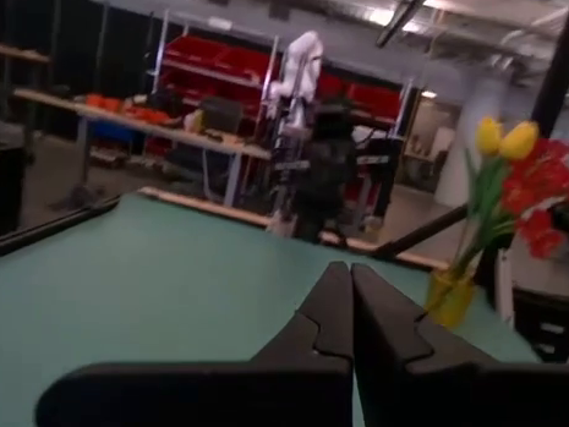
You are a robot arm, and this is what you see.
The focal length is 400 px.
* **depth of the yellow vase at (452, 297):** 59.6 centimetres
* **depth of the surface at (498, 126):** 49.6 centimetres
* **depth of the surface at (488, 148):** 49.9 centimetres
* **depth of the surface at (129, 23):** 406.3 centimetres
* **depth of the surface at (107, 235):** 65.4 centimetres
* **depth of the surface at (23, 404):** 31.7 centimetres
